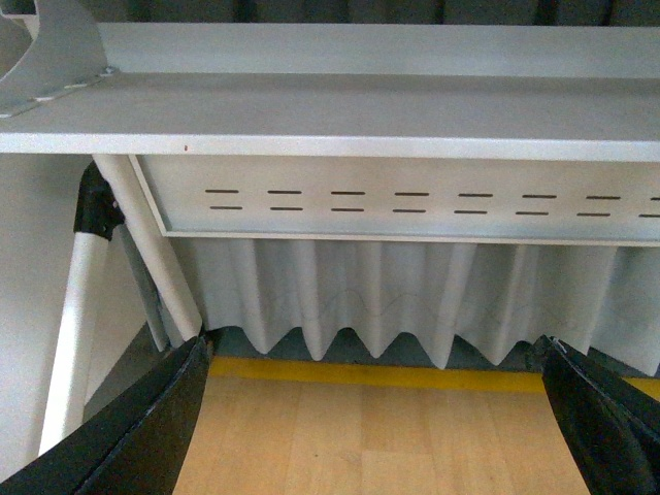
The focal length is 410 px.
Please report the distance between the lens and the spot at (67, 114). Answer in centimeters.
44.6 centimeters

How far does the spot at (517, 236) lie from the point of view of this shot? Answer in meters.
0.596 meters

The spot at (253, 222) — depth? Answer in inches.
23.1 inches

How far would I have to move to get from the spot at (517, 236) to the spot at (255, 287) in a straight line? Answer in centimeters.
42.5 centimeters

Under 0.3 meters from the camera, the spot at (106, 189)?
No

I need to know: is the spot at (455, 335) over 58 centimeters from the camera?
Yes

